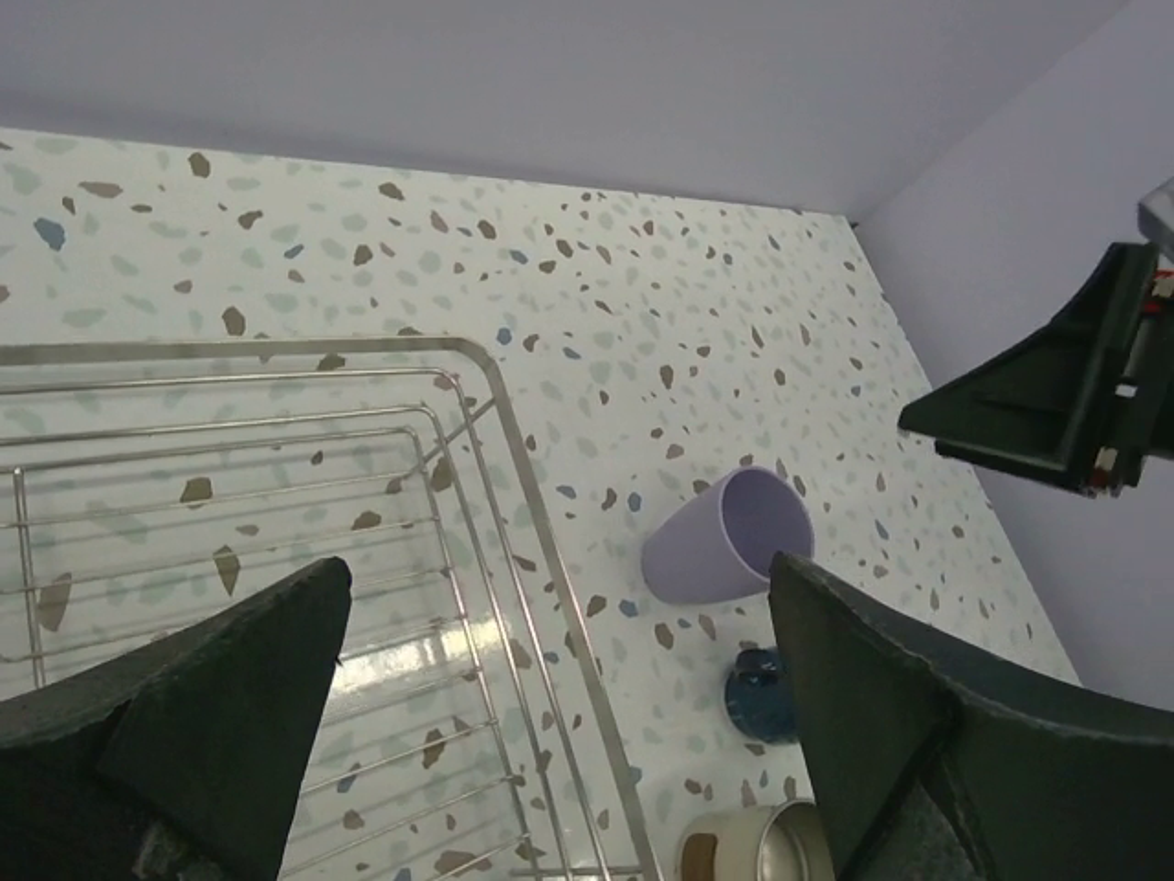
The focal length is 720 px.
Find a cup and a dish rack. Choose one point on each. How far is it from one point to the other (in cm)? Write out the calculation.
Cup: pixel (710, 555), depth: about 43.9 cm
Dish rack: pixel (177, 476), depth: about 38.2 cm
Offset across the image: about 30.0 cm
Depth offset = 43.9 - 38.2 = 5.7 cm
Distance = sqrt(offset across the image^2 + depth offset^2) = sqrt(30.0^2 + 5.7^2) = 30.5 cm
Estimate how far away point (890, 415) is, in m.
0.759
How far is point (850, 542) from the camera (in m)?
0.641
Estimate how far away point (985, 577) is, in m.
0.729
